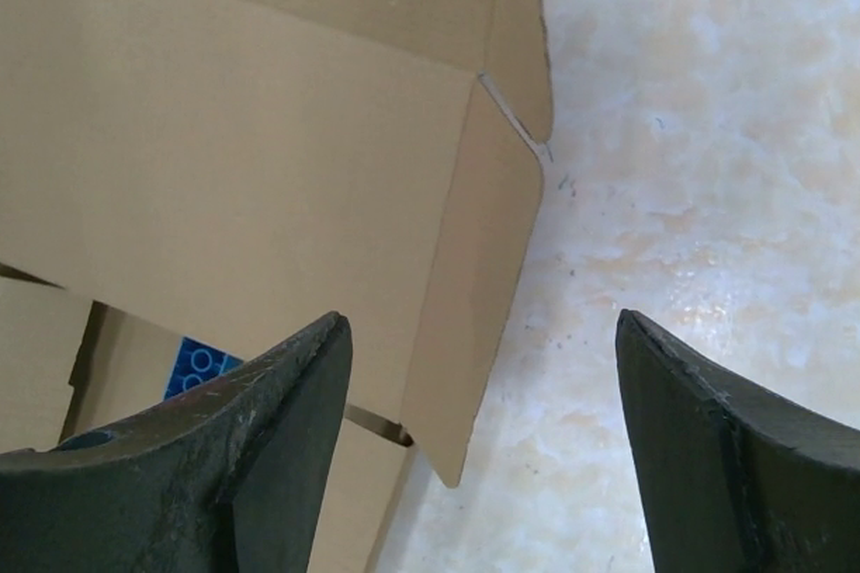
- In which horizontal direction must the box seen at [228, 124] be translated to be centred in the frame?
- right
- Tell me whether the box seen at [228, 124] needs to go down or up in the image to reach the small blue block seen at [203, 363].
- down
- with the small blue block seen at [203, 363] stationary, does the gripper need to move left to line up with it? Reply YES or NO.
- YES
